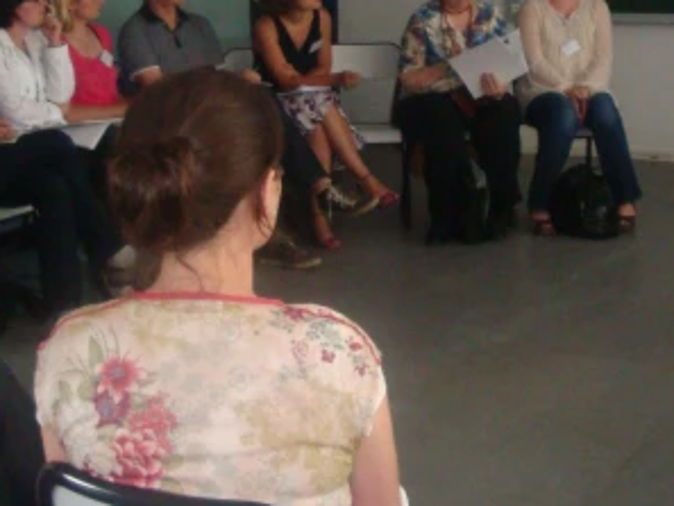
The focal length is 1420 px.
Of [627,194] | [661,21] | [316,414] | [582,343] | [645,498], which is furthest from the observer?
[661,21]

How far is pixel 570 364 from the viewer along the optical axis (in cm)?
455

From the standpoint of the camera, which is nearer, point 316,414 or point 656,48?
point 316,414

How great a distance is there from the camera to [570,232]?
20.5 feet

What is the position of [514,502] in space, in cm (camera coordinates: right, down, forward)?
(43, 60, 352)

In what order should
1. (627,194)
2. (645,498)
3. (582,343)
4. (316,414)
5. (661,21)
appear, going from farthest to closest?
(661,21), (627,194), (582,343), (645,498), (316,414)

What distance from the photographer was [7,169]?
4989 mm

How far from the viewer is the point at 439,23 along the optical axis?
6.34 m

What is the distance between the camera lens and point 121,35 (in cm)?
605

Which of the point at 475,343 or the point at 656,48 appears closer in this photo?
the point at 475,343

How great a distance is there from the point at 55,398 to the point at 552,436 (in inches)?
92.9

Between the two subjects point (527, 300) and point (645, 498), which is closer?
point (645, 498)

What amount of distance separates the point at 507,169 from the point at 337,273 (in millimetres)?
1059

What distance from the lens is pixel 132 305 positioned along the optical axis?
1.77m

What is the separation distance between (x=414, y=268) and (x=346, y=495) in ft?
13.1

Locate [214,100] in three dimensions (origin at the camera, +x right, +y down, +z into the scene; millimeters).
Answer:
(-157, -196, 1836)

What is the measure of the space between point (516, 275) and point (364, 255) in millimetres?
712

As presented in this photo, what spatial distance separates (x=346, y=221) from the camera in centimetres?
667

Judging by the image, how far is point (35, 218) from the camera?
5.26 metres

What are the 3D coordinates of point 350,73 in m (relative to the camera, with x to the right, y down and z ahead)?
(0.06, -0.83, 6.54)

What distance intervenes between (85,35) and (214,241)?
421 centimetres

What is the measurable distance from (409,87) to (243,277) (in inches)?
180

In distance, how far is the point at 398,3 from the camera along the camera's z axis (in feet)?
27.8
